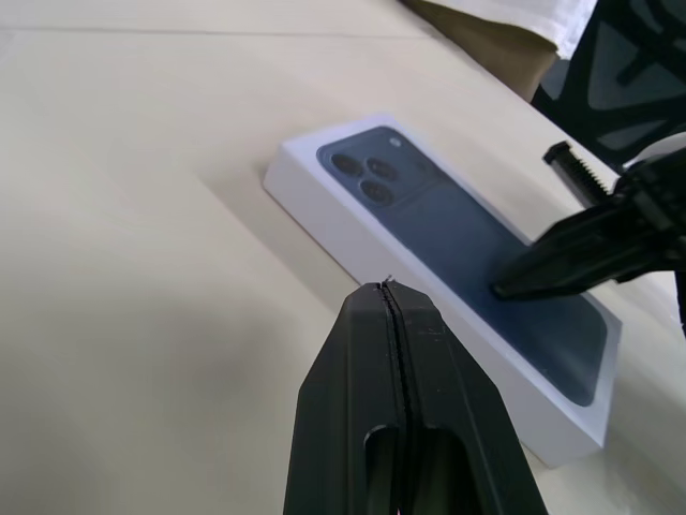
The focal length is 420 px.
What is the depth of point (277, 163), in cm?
17.8
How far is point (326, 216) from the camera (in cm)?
17.4
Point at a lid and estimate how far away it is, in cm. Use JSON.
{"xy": [429, 214], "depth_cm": 19.3}
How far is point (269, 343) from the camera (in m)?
0.138
